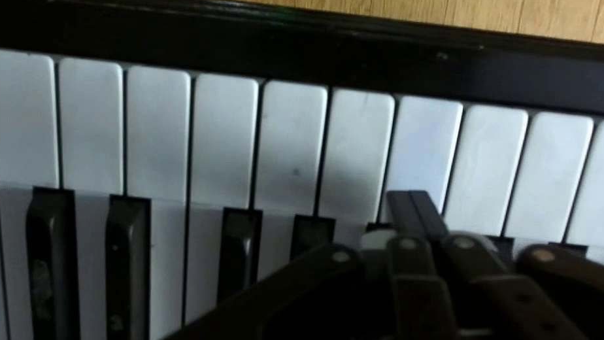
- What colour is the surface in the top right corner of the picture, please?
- Light brown
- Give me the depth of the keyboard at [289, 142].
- 0.171 m
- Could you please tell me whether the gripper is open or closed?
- The gripper appears to be closed, with its fingers together.
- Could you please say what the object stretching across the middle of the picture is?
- It is a piano-style keyboard.
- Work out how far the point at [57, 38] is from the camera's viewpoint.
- 0.183 m
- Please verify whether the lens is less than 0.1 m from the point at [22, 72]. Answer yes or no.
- no
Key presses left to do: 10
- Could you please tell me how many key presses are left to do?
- There are 10 key presses left to do.
